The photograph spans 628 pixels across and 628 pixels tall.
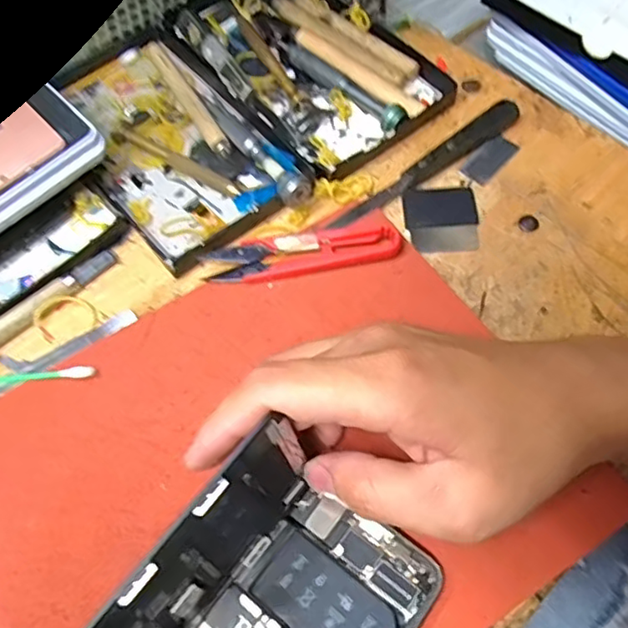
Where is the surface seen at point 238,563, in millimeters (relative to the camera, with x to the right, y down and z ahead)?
(-31, 101, 249)

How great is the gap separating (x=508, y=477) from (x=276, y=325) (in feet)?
0.458

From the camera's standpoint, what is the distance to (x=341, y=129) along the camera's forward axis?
1.207 ft

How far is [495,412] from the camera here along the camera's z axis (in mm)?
206

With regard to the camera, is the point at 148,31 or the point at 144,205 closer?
the point at 144,205

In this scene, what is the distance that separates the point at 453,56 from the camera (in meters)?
0.397

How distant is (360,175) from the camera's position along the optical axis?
0.351 meters

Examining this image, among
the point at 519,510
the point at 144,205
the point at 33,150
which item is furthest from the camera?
the point at 144,205

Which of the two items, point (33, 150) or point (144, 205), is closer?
point (33, 150)

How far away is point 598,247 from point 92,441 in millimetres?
272

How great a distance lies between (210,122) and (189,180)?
37mm

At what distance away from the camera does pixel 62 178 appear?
319mm

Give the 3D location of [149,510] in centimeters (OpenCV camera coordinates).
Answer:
(-7.2, 8.6, 26.8)

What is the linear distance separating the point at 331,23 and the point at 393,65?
54mm

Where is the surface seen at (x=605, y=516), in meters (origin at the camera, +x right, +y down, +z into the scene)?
(0.119, 0.083, 0.251)

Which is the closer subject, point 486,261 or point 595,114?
point 486,261

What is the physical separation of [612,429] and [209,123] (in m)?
0.266

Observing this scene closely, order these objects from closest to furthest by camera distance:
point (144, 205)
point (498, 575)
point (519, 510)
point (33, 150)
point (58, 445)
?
point (519, 510)
point (498, 575)
point (58, 445)
point (33, 150)
point (144, 205)

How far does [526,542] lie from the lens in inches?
9.75

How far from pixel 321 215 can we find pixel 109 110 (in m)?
0.156

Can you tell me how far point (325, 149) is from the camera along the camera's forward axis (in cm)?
35.4

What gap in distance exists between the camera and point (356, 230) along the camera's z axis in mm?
326

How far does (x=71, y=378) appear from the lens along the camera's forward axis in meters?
0.295
